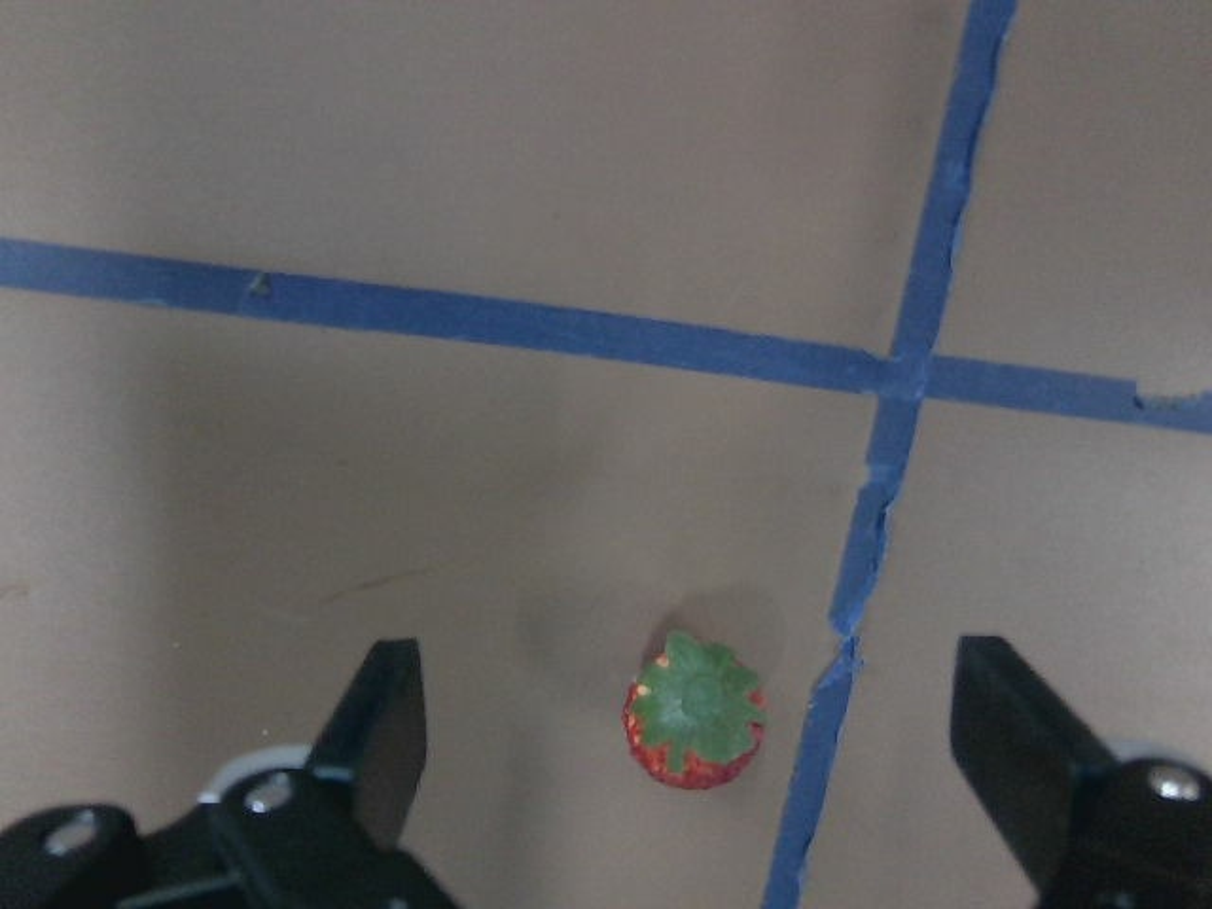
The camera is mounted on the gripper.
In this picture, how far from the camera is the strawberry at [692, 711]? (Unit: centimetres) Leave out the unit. 18.3
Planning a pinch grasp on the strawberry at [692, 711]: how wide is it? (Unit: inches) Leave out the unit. 1.1
